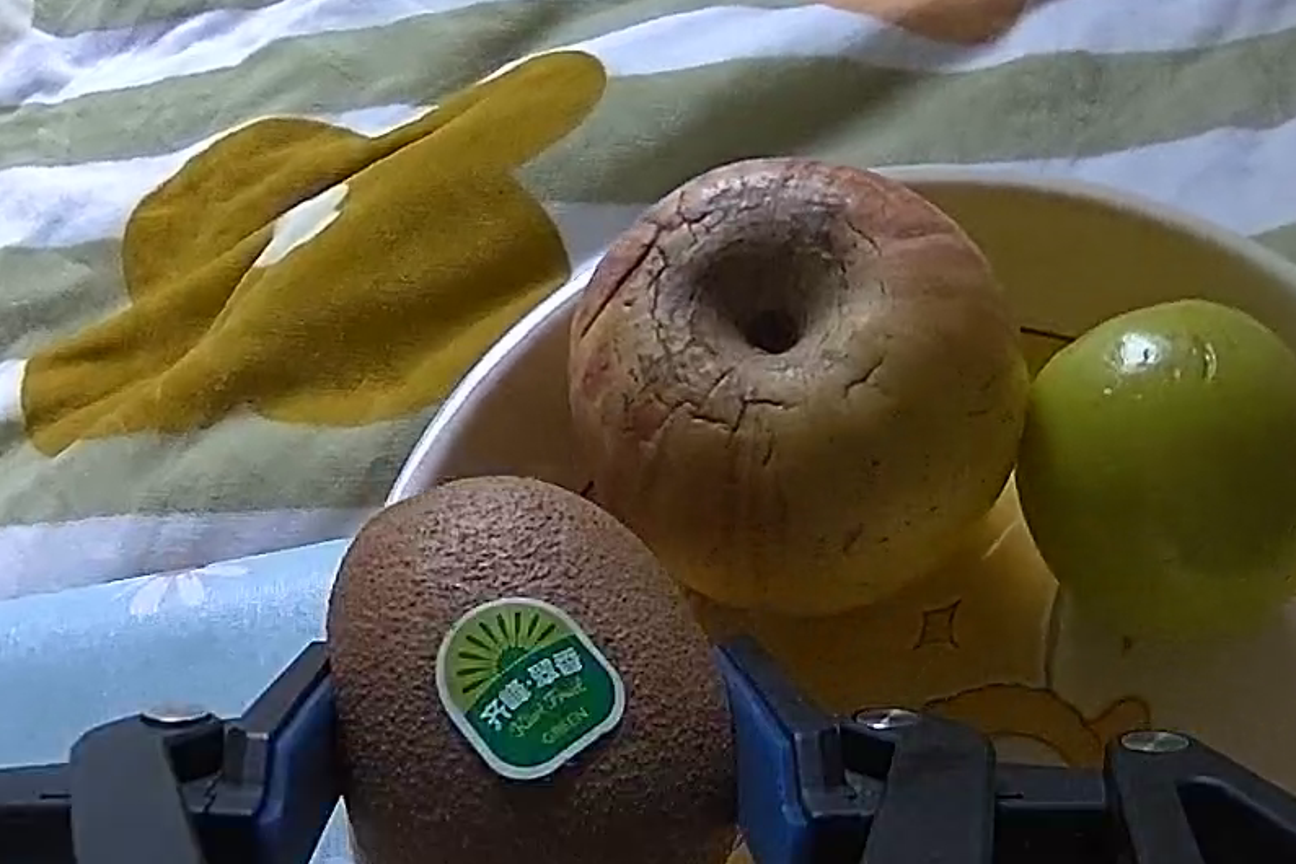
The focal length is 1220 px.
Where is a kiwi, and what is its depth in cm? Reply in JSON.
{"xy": [532, 716], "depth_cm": 12.1}
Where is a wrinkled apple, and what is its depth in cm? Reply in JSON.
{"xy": [793, 388], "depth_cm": 16.5}
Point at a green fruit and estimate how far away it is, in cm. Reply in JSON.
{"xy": [1176, 471], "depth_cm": 16.1}
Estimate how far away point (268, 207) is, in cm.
57.6
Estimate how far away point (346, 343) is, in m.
0.50
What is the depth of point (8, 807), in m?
0.09
